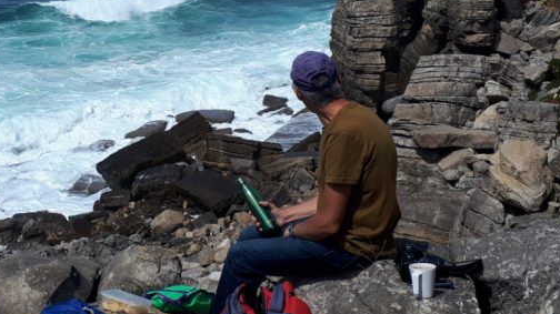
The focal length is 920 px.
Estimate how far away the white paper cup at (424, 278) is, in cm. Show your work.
Opposite edges: (422, 262), (422, 299)
Actual span: about 23.9 cm
Span in the image = 299 - 262 = 37 px
Depth = focal length * actual span / span in the image = 920 * 23.9 / 37 = 594.3 cm
